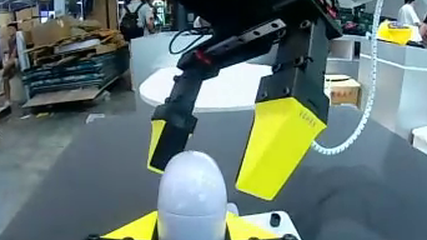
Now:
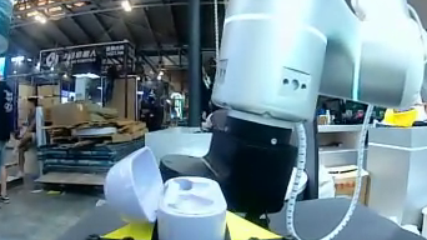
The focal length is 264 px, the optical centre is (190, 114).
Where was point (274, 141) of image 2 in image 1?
moved
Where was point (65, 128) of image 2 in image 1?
[47, 47]
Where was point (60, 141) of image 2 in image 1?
[43, 61]
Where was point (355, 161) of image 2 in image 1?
[347, 71]
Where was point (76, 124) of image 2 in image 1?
[58, 41]
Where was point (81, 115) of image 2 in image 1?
[63, 31]
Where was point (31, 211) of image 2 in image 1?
[23, 139]
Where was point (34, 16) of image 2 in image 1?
out of view
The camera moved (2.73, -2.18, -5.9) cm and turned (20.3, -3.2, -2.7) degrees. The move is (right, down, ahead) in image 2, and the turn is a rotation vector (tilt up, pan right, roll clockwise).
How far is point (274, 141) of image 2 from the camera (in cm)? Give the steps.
In image 1: it moved, so can't triangulate
Depth ≈ 20.8 cm
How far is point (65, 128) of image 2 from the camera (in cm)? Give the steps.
In image 1: (47, 47)
Lens distortion: too large to triangulate
Depth ≈ 296.5 cm
